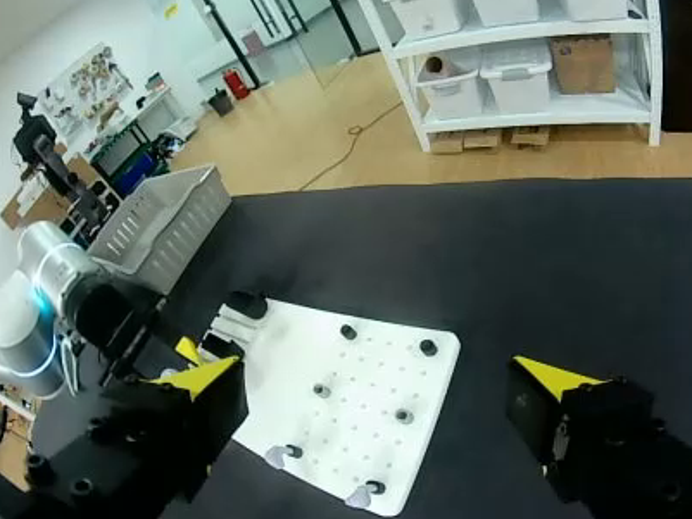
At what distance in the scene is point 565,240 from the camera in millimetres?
291

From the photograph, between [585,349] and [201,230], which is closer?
[585,349]

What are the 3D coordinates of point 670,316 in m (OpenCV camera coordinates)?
(0.249, 0.051, 0.198)

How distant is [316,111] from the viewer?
110.82 inches

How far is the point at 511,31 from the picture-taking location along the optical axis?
1.085m

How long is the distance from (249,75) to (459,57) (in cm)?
351.6

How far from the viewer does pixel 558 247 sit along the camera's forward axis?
290 mm

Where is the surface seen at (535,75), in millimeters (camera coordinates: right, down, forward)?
(756, -752, 1200)

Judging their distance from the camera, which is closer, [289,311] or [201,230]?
[289,311]

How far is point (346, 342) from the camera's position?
333mm

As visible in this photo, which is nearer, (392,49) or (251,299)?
(251,299)

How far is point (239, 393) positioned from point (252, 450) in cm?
25.3

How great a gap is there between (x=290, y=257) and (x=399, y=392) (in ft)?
0.785

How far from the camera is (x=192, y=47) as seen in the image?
3.936m

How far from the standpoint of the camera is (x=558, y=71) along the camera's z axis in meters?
1.248

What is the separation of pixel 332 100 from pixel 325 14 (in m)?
1.179

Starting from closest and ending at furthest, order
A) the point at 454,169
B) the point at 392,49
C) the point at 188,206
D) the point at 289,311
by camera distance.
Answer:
the point at 289,311, the point at 188,206, the point at 392,49, the point at 454,169

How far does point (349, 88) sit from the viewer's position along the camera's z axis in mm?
2851

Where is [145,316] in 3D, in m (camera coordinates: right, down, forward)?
(-0.235, 0.069, 0.378)

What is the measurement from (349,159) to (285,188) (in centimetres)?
43.5

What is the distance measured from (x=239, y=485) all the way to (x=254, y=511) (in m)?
0.032

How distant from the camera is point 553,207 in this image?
0.320 meters

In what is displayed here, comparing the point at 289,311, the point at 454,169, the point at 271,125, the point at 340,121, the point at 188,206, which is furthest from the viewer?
the point at 271,125
